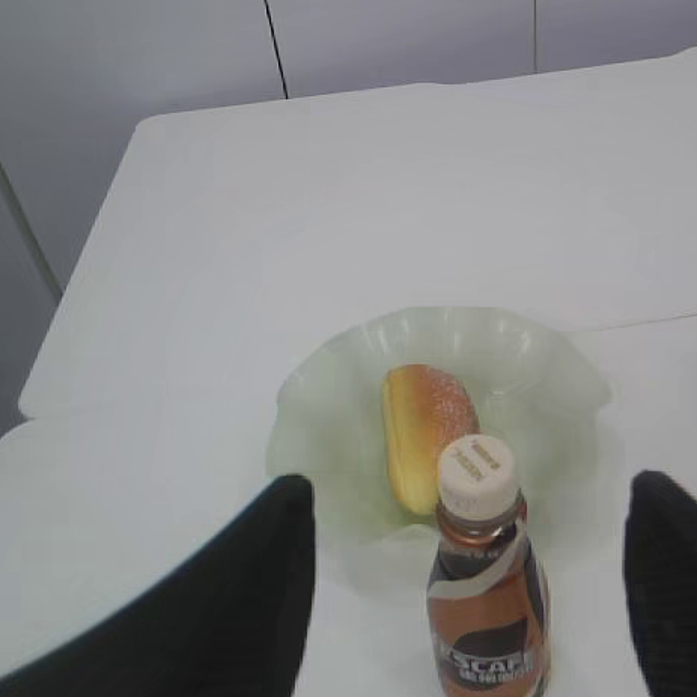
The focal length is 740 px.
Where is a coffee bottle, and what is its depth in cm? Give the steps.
Location: (486, 587)
Edges: (431, 575), (544, 575)
Apparent size = 544 − 431 = 113 px
Physical size ≈ 5.0 cm
Distance = focal length × physical size / apparent size = 740 × 5.0 / 113 = 32.7 cm
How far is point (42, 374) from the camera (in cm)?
61.0
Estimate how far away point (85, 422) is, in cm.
56.1
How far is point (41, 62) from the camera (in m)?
0.955
